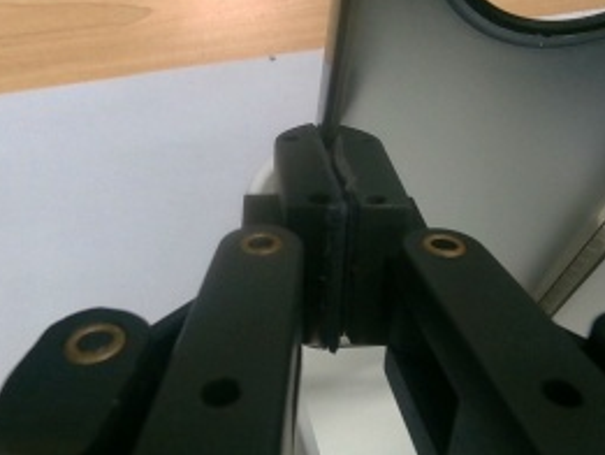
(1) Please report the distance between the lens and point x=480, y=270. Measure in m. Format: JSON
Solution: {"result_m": 0.075}
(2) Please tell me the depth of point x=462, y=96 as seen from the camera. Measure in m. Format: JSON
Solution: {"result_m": 0.124}
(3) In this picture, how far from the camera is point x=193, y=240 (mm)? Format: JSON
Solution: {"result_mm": 216}
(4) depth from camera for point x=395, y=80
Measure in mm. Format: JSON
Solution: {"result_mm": 118}
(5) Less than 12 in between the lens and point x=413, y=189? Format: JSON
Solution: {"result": true}
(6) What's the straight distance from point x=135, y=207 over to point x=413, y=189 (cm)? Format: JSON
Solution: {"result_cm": 12.5}
